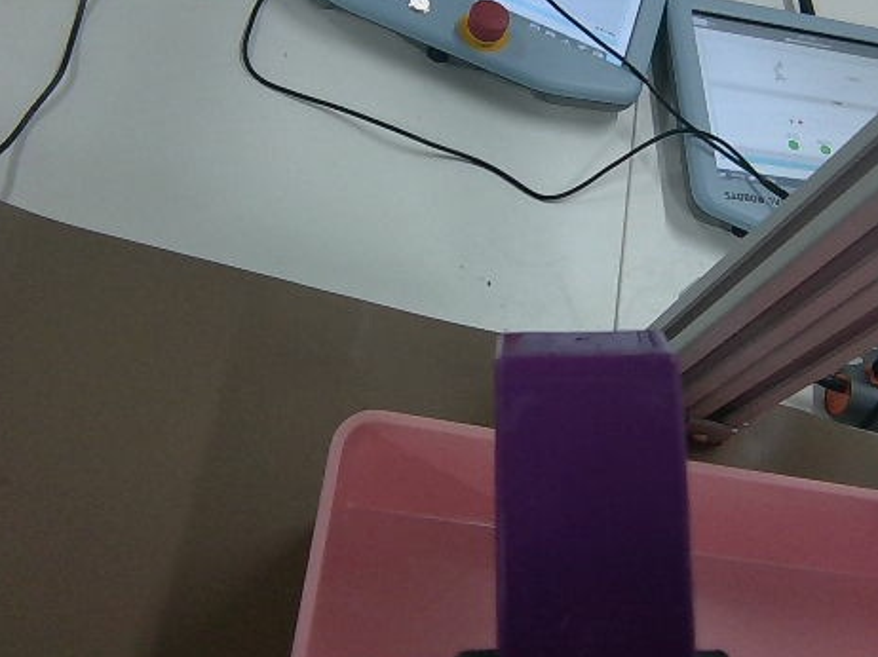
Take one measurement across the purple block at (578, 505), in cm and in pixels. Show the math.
Physical size: about 2.9 cm
Edges: (496, 507), (686, 504)
Size in pixels = sqrt((686 - 496)^2 + (507 - 504)^2) = 190 px
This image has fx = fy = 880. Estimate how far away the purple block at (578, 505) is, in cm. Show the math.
Distance from the camera = focal length * physical size / size in pixels = 880 * 2.9 / 190 = 13.4 cm
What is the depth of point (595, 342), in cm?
14.2
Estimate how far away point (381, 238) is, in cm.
57.5
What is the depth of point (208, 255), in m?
0.534
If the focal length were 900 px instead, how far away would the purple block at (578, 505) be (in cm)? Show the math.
Distance from the camera = focal length * physical size / size in pixels = 900 * 2.9 / 190 = 13.7 cm
